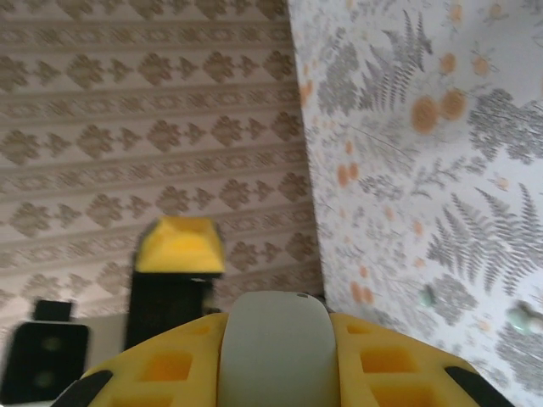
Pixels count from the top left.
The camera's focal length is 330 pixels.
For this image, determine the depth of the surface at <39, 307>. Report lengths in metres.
0.203 metres or so.

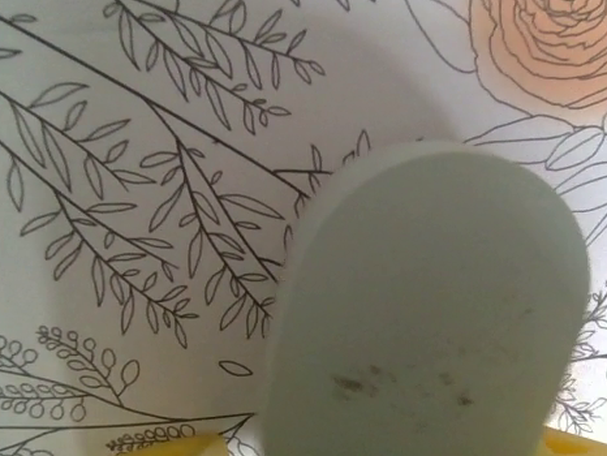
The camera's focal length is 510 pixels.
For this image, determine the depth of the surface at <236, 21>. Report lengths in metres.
0.076 metres or so.

